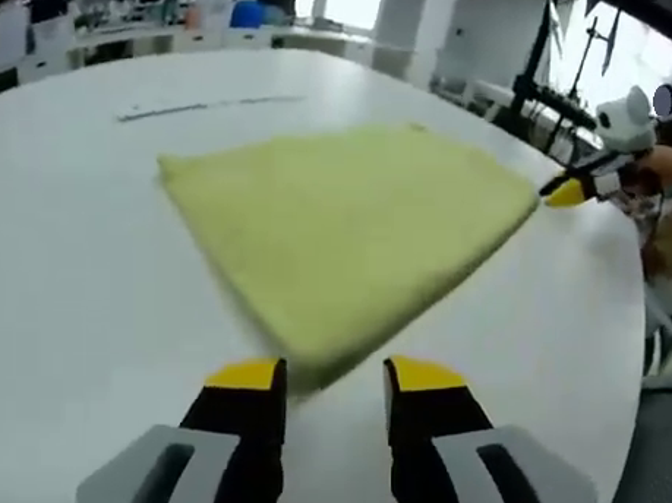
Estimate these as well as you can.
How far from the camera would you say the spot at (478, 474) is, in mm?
Roughly 49 mm
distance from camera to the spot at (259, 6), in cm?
Roughly 189.2 cm
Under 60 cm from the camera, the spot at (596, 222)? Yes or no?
Yes
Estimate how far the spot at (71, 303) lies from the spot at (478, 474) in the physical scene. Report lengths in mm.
Roughly 190 mm
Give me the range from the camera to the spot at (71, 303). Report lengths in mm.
Roughly 122 mm
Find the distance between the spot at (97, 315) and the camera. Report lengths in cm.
Roughly 12.4 cm
